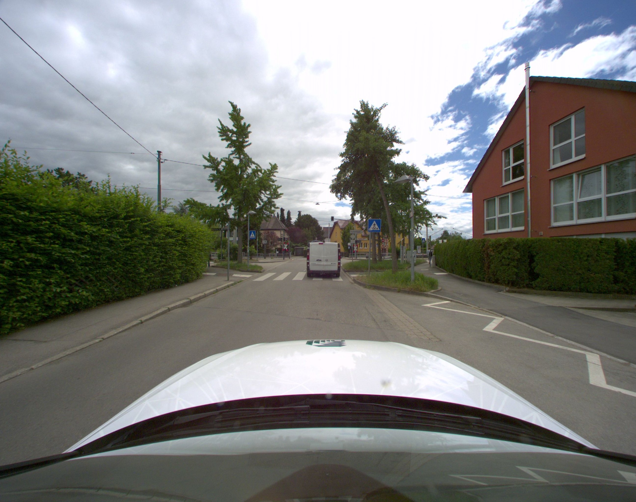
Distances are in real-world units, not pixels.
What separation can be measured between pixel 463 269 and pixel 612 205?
224 inches

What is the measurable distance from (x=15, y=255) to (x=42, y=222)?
2.90 ft

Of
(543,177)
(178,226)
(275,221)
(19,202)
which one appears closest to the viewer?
(19,202)

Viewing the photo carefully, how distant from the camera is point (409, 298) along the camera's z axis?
742cm

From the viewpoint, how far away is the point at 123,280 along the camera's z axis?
6.94m

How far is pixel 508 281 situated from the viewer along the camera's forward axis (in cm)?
859

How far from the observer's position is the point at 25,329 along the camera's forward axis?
4.58 meters

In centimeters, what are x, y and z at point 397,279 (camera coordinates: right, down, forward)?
(296, 114, 933)

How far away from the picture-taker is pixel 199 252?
1124 centimetres

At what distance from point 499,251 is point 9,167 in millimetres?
13244

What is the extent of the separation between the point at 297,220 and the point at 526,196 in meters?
70.0

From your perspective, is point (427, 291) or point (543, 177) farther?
point (543, 177)

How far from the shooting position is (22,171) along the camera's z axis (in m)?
4.77

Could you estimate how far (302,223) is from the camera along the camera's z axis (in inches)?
2989

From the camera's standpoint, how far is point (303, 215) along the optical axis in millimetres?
79013

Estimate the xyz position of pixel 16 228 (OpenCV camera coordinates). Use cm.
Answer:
(-571, -39, 445)

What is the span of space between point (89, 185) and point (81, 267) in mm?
2449

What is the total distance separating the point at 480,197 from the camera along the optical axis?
16.0 metres

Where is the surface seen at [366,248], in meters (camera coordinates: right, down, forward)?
(12.45, -0.23, 67.70)

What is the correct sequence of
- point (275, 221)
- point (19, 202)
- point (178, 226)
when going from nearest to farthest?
point (19, 202)
point (178, 226)
point (275, 221)

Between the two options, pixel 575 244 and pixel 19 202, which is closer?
pixel 19 202

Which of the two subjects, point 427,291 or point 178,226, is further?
point 178,226

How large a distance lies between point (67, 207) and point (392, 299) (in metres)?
8.28
